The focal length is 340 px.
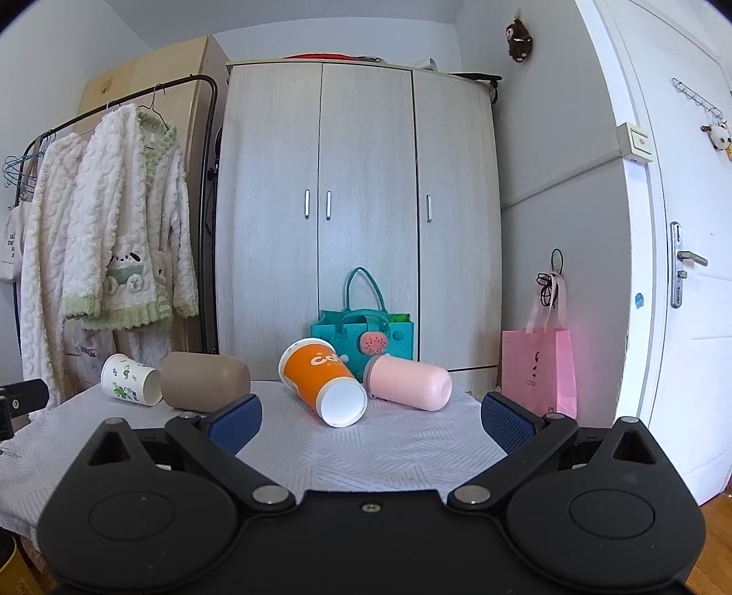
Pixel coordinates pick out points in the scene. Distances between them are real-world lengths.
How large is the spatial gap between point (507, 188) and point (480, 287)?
42.1 cm

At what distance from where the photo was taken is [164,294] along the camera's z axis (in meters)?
0.86

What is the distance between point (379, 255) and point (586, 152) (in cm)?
75.3

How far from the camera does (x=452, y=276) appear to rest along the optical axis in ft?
3.98

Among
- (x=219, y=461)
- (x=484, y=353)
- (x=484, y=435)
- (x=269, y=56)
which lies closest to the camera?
(x=219, y=461)

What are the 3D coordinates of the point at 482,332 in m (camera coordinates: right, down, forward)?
(0.433, 0.054, 1.266)

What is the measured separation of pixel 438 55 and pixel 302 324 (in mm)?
1788

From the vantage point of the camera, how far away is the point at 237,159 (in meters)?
1.02

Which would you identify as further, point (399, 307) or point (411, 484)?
point (399, 307)

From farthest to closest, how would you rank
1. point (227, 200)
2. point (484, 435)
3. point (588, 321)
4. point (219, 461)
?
1. point (227, 200)
2. point (588, 321)
3. point (484, 435)
4. point (219, 461)

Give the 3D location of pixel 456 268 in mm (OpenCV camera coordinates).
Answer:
(317, -184, 1215)

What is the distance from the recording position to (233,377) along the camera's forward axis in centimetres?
37.6

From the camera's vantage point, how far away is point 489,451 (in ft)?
1.03

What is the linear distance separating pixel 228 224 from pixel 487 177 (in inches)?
38.63

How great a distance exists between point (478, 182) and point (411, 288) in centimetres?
50.0

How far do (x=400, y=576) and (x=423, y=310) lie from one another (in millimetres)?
1183

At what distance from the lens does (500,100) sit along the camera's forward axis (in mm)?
1139

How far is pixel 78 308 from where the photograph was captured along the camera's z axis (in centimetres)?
56.4

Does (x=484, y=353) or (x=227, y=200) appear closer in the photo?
(x=227, y=200)

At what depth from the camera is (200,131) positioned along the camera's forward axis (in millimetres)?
1128

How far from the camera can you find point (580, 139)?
2.374ft

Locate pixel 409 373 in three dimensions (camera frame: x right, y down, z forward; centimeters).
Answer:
(5.0, 7.1, 43.7)

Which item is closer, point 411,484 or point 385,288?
point 411,484
